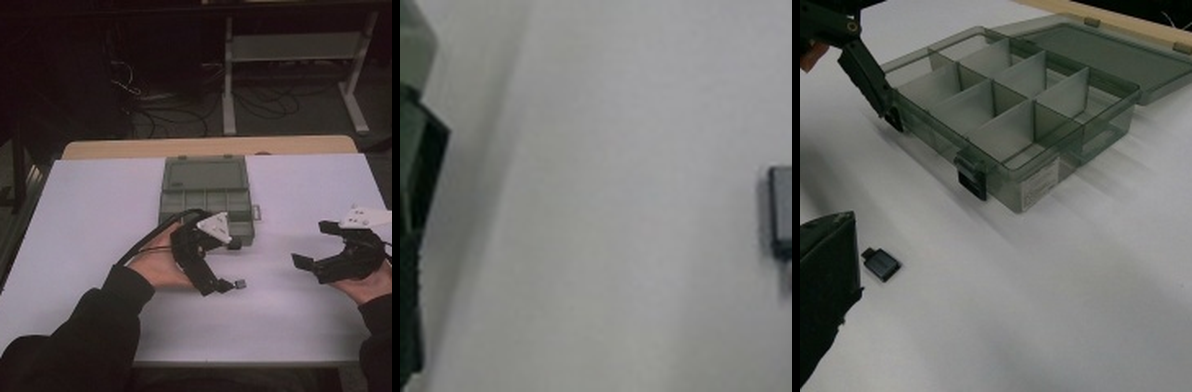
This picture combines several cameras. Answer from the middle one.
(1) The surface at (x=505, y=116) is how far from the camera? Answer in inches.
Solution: around 7.4 in
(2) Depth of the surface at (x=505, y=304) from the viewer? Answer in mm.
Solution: around 174 mm
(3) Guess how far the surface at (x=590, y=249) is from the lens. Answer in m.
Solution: around 0.175 m
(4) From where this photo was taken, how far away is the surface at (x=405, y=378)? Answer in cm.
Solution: around 9.0 cm
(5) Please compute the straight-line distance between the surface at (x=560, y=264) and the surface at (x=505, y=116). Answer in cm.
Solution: around 3.7 cm
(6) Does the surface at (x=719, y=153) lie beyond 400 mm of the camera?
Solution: no
